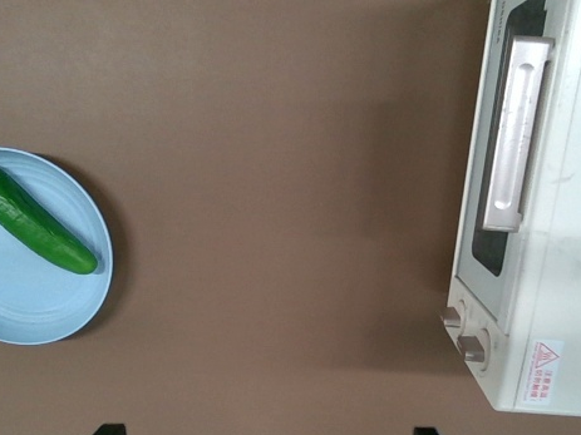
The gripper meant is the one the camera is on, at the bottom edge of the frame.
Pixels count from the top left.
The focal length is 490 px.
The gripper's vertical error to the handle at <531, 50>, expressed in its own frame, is 6.8 in up.
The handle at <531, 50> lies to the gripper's right.
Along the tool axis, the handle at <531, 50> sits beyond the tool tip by 7.6 in.
